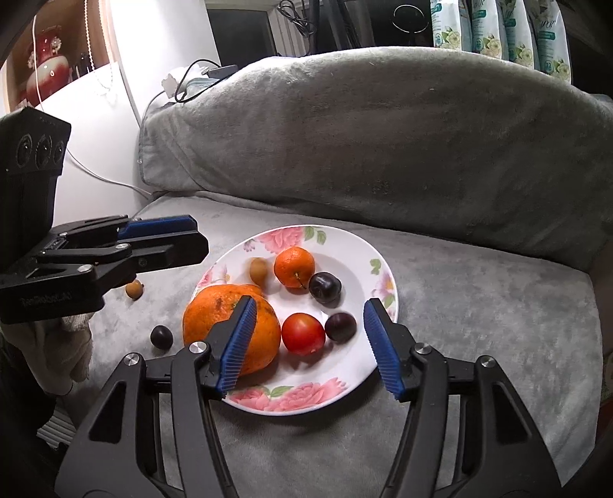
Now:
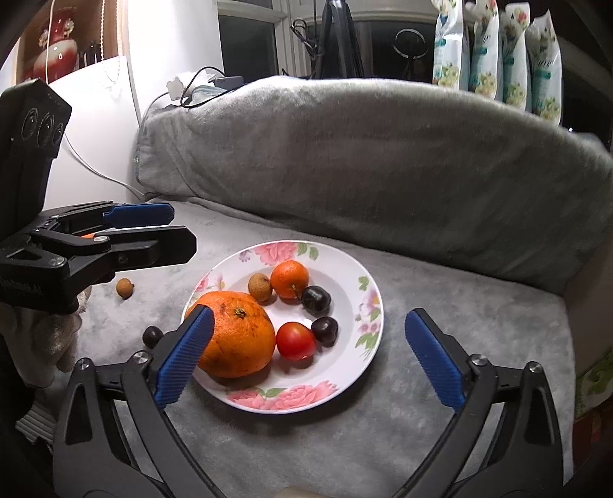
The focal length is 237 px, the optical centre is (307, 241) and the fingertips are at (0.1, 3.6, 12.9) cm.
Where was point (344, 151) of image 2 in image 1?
[344, 125]
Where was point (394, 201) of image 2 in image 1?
[403, 174]
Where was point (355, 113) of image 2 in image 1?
[351, 84]
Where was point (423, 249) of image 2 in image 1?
[440, 226]
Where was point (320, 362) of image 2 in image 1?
[330, 356]
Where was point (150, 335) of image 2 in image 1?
[158, 335]
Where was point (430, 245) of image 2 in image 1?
[447, 221]
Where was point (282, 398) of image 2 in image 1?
[288, 398]
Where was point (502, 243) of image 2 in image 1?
[524, 215]
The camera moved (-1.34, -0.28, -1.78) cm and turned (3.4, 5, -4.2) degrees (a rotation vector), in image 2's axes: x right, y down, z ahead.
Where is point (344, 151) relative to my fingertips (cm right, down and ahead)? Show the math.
Same point in image 1: (344, 125)
Lens distortion: too large to triangulate
Depth ~ 23.3 cm
Right of the camera ~ 3.8 cm
Down from the camera ~ -9.5 cm
From the fingertips = (right, down, depth) - fingertips = (3.8, -9.5, 23.3) - (0.1, 3.6, 12.9) = (3.7, -13.1, 10.4) cm
Would closing now pinch that exact spot? no
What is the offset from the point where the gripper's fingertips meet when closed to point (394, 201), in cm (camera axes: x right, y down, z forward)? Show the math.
Same point in image 1: (403, 174)
Lens distortion: too large to triangulate
Depth ~ 24.4 cm
Right of the camera ~ 9.4 cm
Down from the camera ~ -4.4 cm
From the fingertips = (right, down, depth) - fingertips = (9.4, -4.4, 24.4) - (0.1, 3.6, 12.9) = (9.3, -8.0, 11.5) cm
Would closing now pinch that exact spot? no
